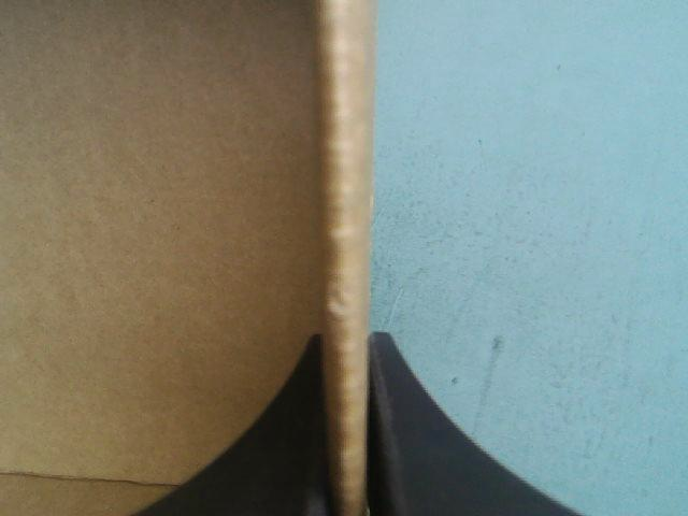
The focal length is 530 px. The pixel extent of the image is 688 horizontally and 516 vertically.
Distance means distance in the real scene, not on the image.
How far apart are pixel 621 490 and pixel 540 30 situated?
1.070ft

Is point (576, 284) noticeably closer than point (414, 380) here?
No

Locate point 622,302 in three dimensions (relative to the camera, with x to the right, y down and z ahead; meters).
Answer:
(0.190, 0.047, 0.363)

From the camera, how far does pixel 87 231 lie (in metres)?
0.17

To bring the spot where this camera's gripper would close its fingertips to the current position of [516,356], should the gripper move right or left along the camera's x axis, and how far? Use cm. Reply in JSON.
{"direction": "right", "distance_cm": 11.4}

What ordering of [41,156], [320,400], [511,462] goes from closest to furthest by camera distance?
[320,400]
[41,156]
[511,462]

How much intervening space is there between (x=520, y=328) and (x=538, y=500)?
314 millimetres

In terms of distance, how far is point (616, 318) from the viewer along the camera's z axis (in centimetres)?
36.1

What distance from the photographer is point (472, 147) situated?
0.39m

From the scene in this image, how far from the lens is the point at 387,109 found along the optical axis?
39.4cm

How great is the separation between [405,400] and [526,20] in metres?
0.40

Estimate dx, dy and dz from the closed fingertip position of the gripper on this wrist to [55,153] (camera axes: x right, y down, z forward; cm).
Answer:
(-8.9, -5.7, 4.1)

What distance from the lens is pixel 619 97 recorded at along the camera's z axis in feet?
1.30

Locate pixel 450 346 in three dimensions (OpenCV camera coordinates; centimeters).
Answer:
(7.2, 7.6, 35.6)

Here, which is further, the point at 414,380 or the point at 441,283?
the point at 441,283

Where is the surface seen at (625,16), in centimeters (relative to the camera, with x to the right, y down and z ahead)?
(21.7, -16.7, 41.2)

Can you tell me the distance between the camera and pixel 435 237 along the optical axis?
0.37m

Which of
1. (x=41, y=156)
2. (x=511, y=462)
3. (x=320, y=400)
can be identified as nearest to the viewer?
(x=320, y=400)

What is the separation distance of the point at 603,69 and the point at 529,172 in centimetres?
10.2

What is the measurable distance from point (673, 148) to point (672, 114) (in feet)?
0.09

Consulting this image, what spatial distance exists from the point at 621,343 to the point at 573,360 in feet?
0.12

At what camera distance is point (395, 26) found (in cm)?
41.0

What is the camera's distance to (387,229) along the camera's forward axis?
374mm

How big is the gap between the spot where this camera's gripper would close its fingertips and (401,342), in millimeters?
241

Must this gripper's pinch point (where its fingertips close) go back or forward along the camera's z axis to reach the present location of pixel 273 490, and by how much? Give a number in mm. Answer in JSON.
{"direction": "back", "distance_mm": 59}

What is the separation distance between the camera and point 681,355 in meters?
0.35

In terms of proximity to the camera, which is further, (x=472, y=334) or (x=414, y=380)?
(x=472, y=334)
